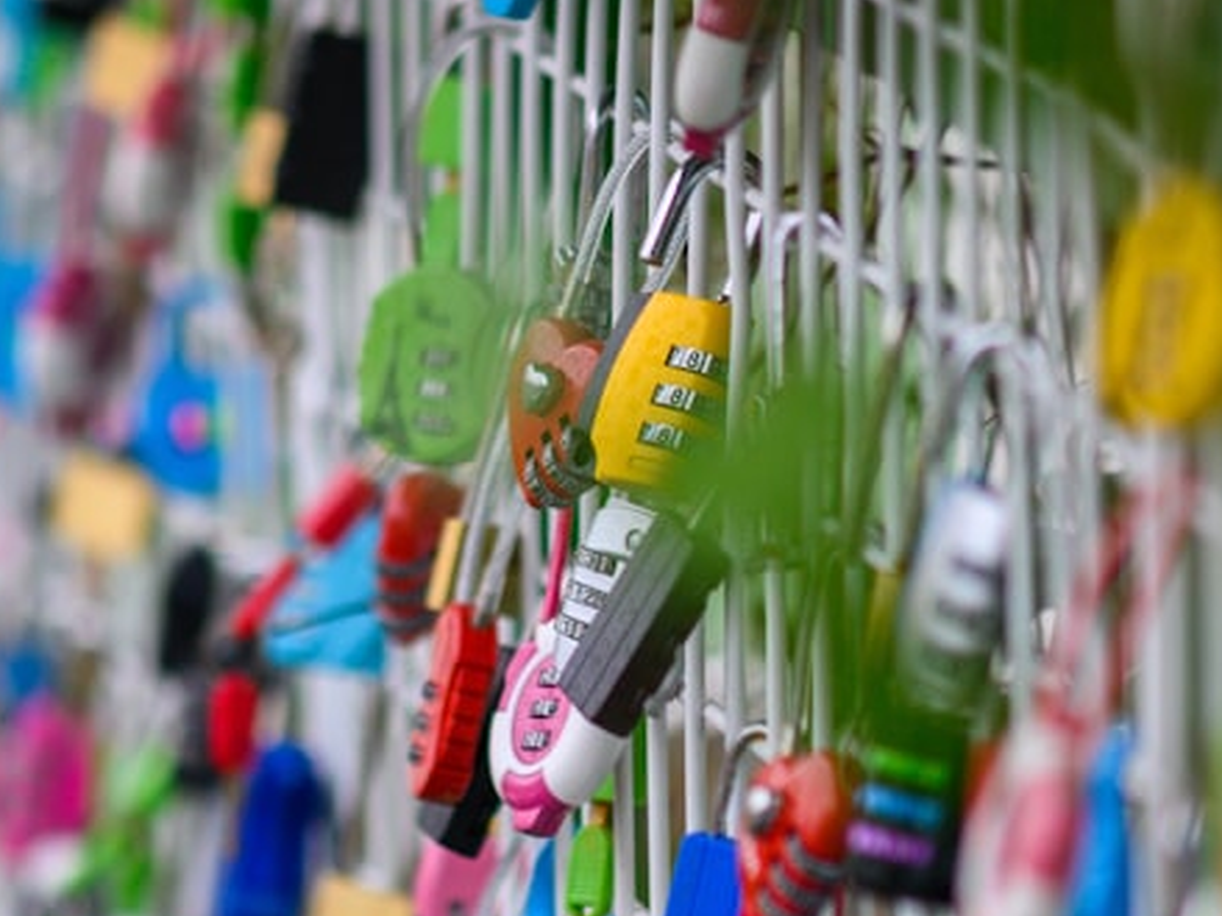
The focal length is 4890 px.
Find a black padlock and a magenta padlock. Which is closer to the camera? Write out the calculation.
Black padlock: at (327, 112), depth ≈ 98.4 cm
Magenta padlock: at (535, 700), depth ≈ 85.7 cm
Comparison: 85.7 < 98.4
Closer: magenta padlock
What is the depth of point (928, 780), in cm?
75.5
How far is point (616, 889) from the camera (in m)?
0.871
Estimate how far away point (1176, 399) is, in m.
0.708
